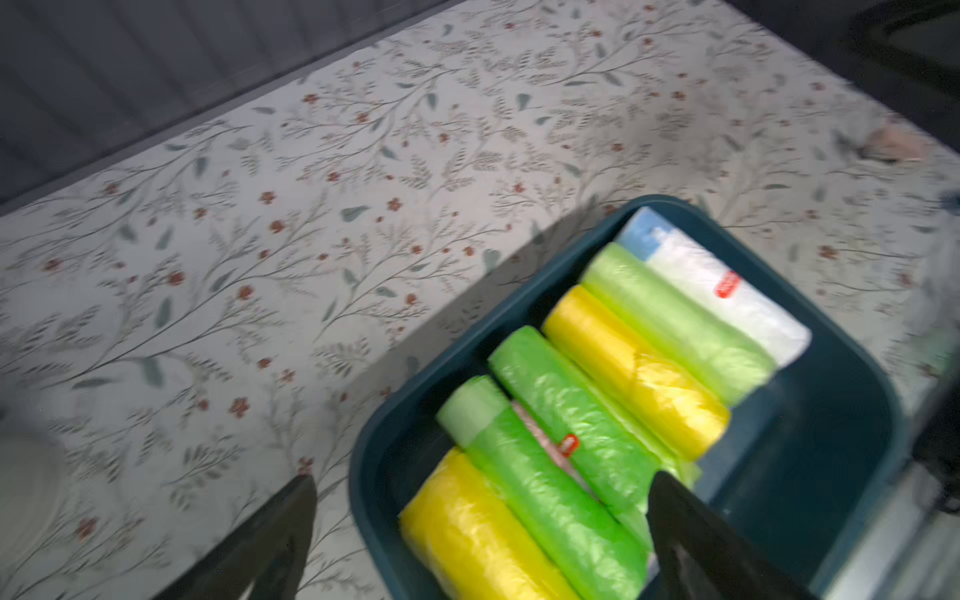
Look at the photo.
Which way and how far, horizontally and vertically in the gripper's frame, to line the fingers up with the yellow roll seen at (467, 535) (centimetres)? 0.6 centimetres left and 10.9 centimetres down.
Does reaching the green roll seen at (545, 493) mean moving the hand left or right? Right.
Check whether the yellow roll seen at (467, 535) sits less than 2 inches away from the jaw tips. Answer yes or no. No.
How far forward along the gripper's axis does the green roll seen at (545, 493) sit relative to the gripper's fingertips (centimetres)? 6.8 centimetres.
